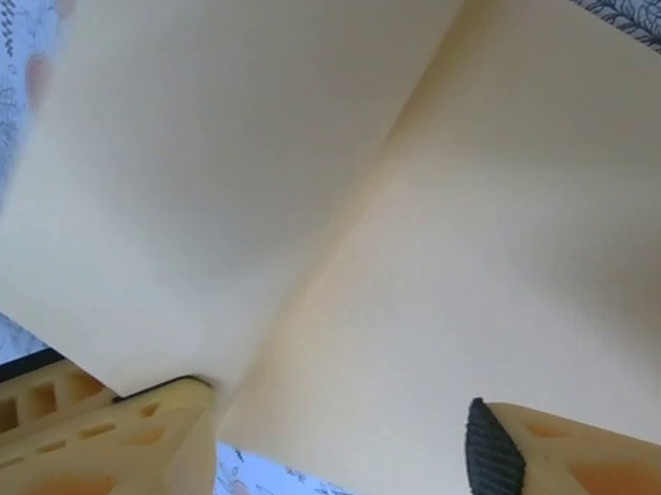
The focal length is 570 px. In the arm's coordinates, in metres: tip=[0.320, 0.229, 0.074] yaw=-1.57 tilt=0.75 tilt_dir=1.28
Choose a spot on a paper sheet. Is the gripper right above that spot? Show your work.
Paper sheet: at (571, 243)
Spot straight below the gripper: (496, 322)
Gap right in the picture ≈ 0.014 m
Gap up in the picture ≈ 0.022 m
Picture right, in the arm's axes = (cos(yaw), sin(yaw)) = (cos(-1.57), sin(-1.57)) = (0.001, -1.000)
Picture up, in the arm's axes = (-sin(yaw), cos(yaw)) = (1.000, 0.001)
Move = gap right × picture right + gap up × picture up = 0.014 × (0.001, -1.000) + 0.022 × (1.000, 0.001) = (0.022, -0.014) m
New position = tip + move = (0.320, 0.229) + (0.022, -0.014) = (0.342, 0.215) m
Distance to move = √(0.022² + (-0.014)²) = 0.026 m
Lined up (within 0.02 m)? 0.026 ≥ 0.02, so no
